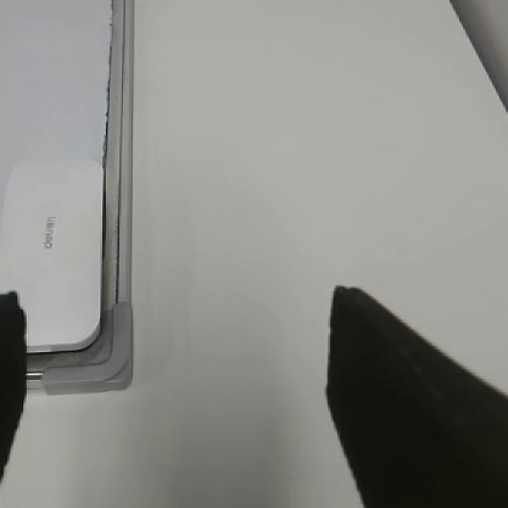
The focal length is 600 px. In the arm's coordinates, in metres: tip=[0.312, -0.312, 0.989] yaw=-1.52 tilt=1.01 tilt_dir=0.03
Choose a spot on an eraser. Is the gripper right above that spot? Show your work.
Eraser: at (50, 250)
Where the gripper would land: (155, 495)
Offset right in the image ≈ -0.063 m
Offset up in the image ≈ 0.132 m
Image right, in the arm's axes = (cos(yaw), sin(yaw)) = (cos(-1.52), sin(-1.52)) = (0.051, -0.999)
Image up, in the arm's axes = (-sin(yaw), cos(yaw)) = (0.999, 0.051)
Move = offset right × image right + offset up × image up = -0.063 × (0.051, -0.999) + 0.132 × (0.999, 0.051) = (0.129, 0.070) m
Goal = tip + move = (0.312, -0.312) + (0.129, 0.070) = (0.441, -0.242) m
Length of the move = √(0.129² + 0.070²) = 0.147 m
Lined up (within 0.02 m)? 0.147 ≥ 0.02, so no
